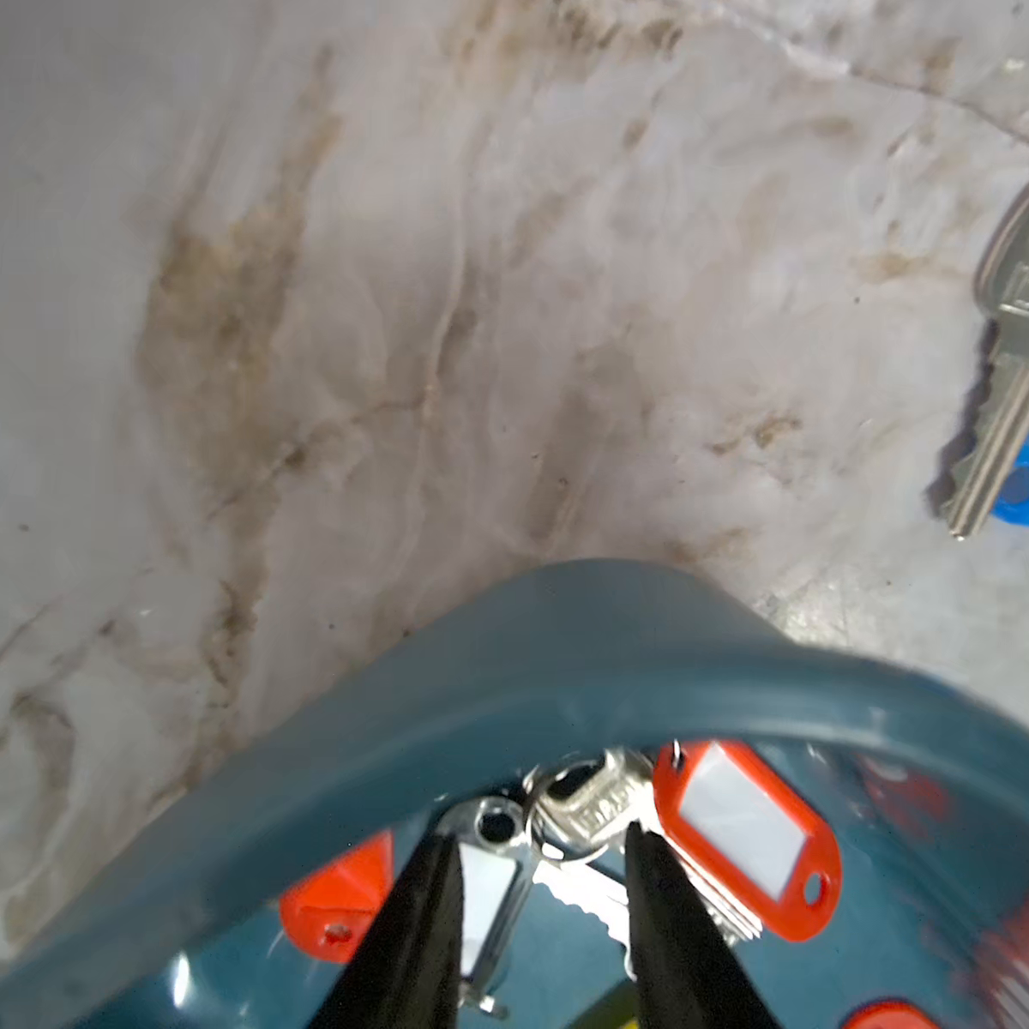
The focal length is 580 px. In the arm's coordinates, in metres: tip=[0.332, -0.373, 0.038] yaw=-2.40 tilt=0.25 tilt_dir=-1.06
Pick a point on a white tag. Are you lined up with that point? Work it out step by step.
White tag: at (485, 892)
Spot straight below the gripper: (543, 785)
Error right in the image ~ -0.011 m
Error up in the image ~ -0.017 m
Image right, in the arm's axes = (cos(yaw), sin(yaw)) = (cos(-2.40), sin(-2.40)) = (-0.737, -0.675)
Image up, in the arm's axes = (-sin(yaw), cos(yaw)) = (0.675, -0.737)
Move = error right * image right + error up * image up = -0.011 * (-0.737, -0.675) + (-0.017) * (0.675, -0.737) = (-0.003, 0.020) m
New position = tip + move = (0.332, -0.373) + (-0.003, 0.020) = (0.329, -0.353) m
Distance to move = sqrt((-0.003)**2 + 0.020**2) = 0.02022 m
Lined up (within 0.02 m)? 0.02022 >= 0.02, so no
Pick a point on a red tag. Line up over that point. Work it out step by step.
Red tag: at (746, 845)
Spot straight below the gripper: (543, 785)
Error right in the image ~ 0.038 m
Error up in the image ~ -0.006 m
Image right, in the arm's axes = (cos(yaw), sin(yaw)) = (cos(-2.40), sin(-2.40)) = (-0.737, -0.675)
Image up, in the arm's axes = (-sin(yaw), cos(yaw)) = (0.675, -0.737)
Move = error right * image right + error up * image up = 0.038 * (-0.737, -0.675) + (-0.006) * (0.675, -0.737) = (-0.032, -0.021) m
New position = tip + move = (0.332, -0.373) + (-0.032, -0.021) = (0.300, -0.394) m
Distance to move = sqrt((-0.032)**2 + (-0.021)**2) = 0.038 m
Lined up before moving (within 0.02 m)? 0.038 >= 0.02, so no
